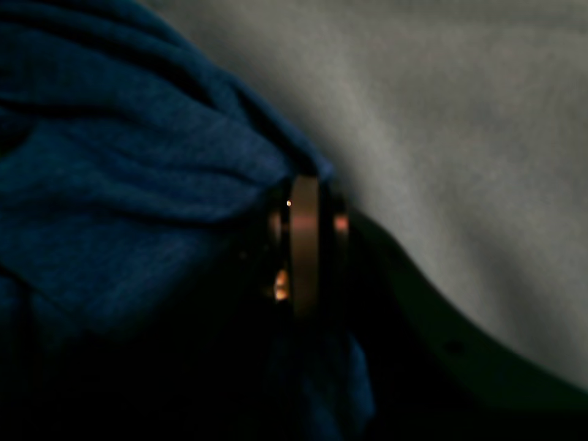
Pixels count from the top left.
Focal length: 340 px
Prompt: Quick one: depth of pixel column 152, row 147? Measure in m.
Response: Roughly 0.107 meters

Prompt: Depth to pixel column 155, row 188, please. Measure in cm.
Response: Roughly 10.7 centimeters

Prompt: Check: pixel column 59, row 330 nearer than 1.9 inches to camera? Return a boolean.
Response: False

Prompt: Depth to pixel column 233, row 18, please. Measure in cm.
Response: Roughly 11.8 centimeters

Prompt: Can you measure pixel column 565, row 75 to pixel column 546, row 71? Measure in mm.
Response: Roughly 7 millimeters

